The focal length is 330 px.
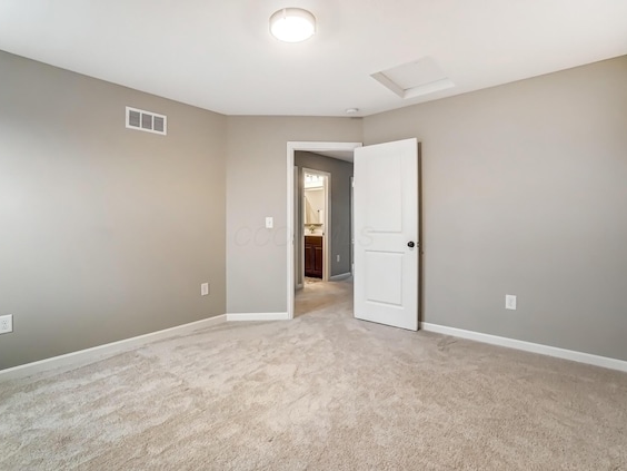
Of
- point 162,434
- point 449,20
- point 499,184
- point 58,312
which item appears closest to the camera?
point 162,434

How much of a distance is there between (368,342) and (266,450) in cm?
163

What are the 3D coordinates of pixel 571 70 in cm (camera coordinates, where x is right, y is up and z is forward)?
(199, 127, 262)

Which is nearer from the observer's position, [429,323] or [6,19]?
[6,19]

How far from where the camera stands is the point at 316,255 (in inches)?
256

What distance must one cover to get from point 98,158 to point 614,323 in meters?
4.16

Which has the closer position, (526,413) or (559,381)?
(526,413)

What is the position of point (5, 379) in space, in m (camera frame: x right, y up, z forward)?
(-2.13, -0.99, 2.22)

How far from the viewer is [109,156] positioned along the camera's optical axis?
8.93 feet

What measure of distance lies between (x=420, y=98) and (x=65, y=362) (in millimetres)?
3808

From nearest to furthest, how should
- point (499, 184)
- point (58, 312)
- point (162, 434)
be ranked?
1. point (162, 434)
2. point (58, 312)
3. point (499, 184)

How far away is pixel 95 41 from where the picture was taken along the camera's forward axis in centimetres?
213

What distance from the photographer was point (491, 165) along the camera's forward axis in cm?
299

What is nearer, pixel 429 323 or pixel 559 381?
pixel 559 381

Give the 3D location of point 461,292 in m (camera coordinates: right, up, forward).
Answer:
(1.40, -0.54, 3.18)

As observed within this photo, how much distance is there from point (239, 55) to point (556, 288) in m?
3.01

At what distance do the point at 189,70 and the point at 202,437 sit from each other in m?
2.50

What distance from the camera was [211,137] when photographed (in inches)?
138

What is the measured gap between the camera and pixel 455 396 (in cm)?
207

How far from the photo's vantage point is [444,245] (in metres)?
3.28

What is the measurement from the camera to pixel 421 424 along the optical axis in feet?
5.83

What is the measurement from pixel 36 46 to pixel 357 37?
214 centimetres

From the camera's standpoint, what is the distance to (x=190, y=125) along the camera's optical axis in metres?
3.31
